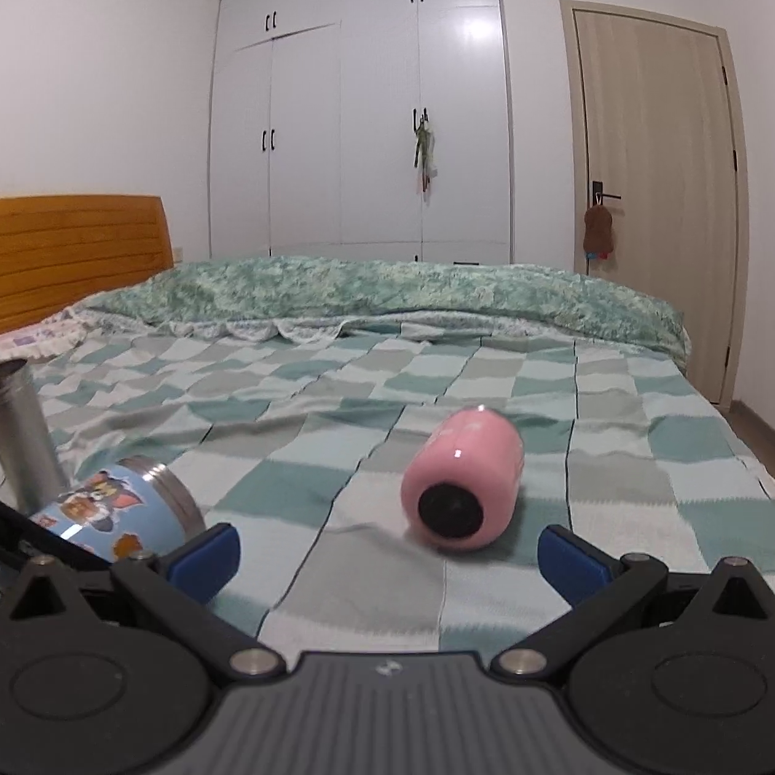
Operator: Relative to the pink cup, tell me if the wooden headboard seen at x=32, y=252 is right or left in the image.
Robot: Left
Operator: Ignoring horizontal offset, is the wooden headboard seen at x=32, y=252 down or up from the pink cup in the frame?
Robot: Up
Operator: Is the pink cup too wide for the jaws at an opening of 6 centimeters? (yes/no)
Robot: Yes
